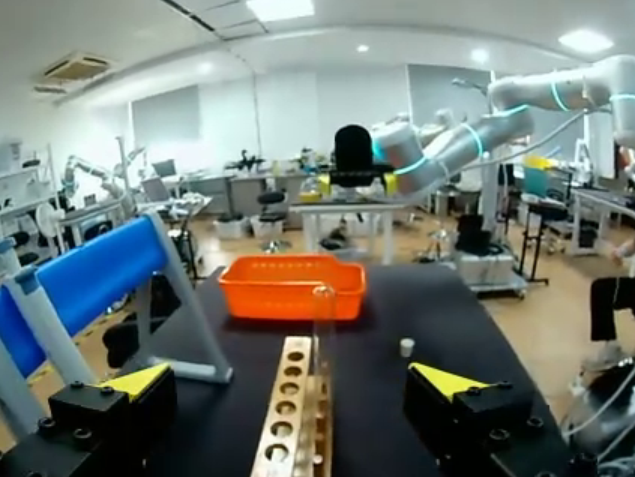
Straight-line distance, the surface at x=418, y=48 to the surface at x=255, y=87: 2.77 metres.
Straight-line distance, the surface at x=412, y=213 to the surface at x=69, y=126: 5.88 metres.
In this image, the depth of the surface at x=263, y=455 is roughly 0.23 metres.
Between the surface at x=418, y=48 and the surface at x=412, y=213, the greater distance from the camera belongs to the surface at x=412, y=213.
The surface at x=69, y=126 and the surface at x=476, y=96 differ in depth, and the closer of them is the surface at x=69, y=126.
